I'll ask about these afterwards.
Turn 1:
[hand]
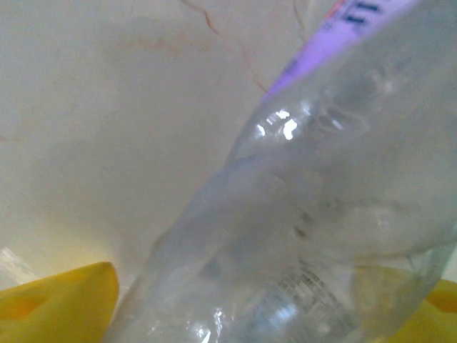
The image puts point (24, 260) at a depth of 3.5 inches.
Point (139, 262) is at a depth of 3.9 inches.
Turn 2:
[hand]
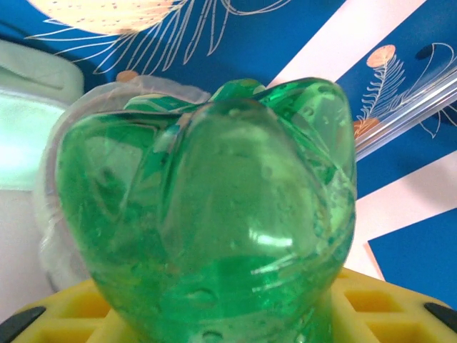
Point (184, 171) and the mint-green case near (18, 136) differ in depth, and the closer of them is point (184, 171).
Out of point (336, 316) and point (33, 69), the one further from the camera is point (33, 69).
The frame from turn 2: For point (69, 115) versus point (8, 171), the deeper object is point (8, 171).
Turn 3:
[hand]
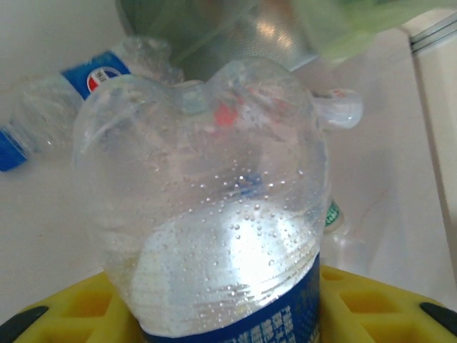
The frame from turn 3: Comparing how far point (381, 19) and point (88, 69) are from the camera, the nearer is point (381, 19).
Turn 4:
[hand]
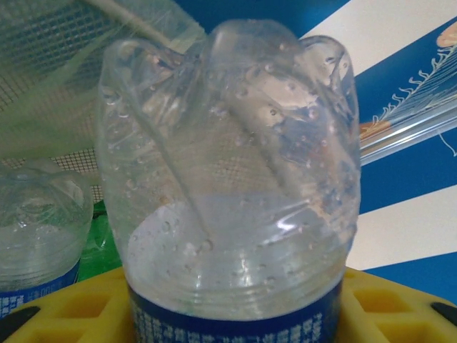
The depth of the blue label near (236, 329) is 2.1 inches.
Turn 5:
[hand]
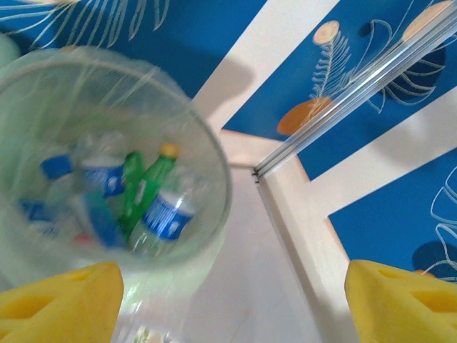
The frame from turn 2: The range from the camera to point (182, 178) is 2.4 inches.
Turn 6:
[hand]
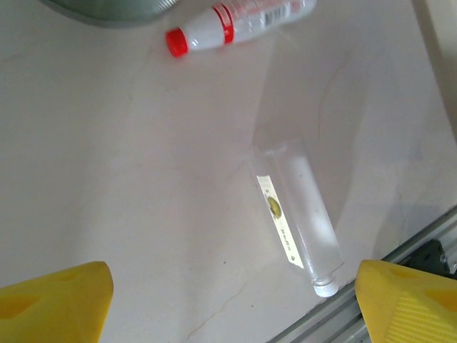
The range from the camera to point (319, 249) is 13.6 inches.
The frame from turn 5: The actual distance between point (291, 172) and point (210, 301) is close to 18.5 inches.
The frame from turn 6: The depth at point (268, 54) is 15.6 inches.
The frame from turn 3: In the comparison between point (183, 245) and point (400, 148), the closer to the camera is point (183, 245).
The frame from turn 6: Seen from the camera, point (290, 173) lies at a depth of 13.3 inches.
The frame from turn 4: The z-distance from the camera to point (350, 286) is 2.8 inches.
